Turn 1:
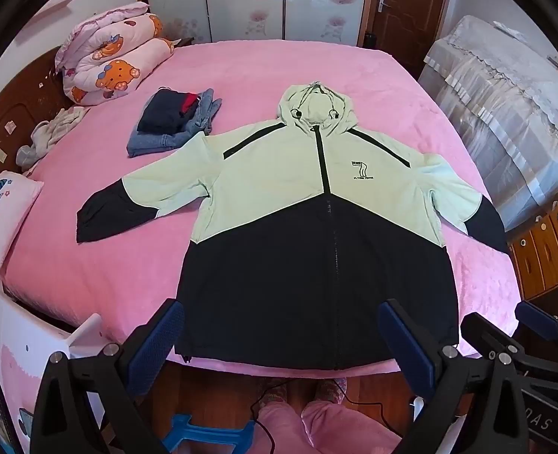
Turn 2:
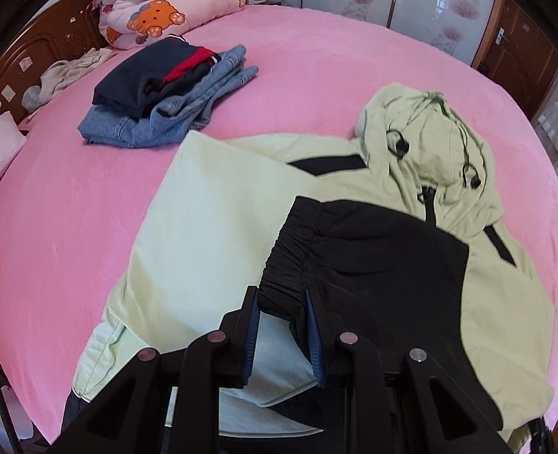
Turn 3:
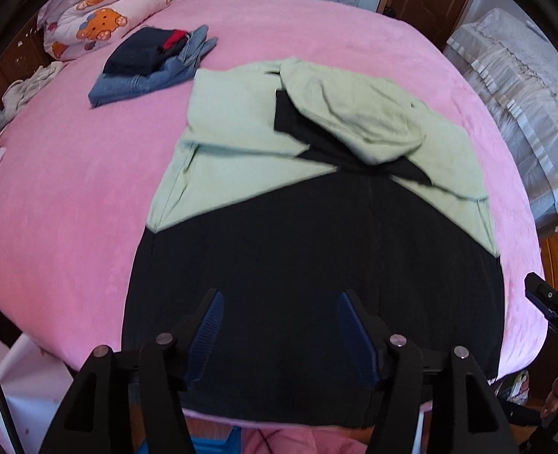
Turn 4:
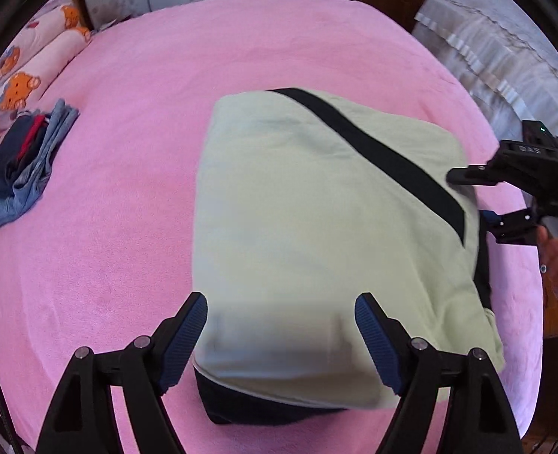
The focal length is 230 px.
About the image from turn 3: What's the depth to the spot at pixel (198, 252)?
The spot at pixel (198, 252) sits about 236 millimeters away.

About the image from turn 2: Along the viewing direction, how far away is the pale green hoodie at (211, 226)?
It's about 195 millimeters away.

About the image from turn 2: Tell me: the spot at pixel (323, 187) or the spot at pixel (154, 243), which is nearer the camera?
the spot at pixel (154, 243)

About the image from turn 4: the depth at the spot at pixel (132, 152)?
278 millimeters from the camera.

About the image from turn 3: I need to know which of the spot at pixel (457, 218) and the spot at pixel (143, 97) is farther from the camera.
The spot at pixel (143, 97), it's more distant.

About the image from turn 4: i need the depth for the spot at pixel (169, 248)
225 millimeters from the camera.

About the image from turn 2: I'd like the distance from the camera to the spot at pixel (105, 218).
222 millimeters, roughly.

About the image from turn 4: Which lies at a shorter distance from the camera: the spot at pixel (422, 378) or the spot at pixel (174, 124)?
Should be the spot at pixel (422, 378).

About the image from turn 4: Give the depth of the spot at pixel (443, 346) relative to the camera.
137 millimeters, roughly.

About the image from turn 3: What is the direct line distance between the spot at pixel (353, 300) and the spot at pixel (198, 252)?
Somewhere around 184 millimeters.

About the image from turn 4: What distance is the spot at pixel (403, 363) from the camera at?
Estimated at 61 millimeters.

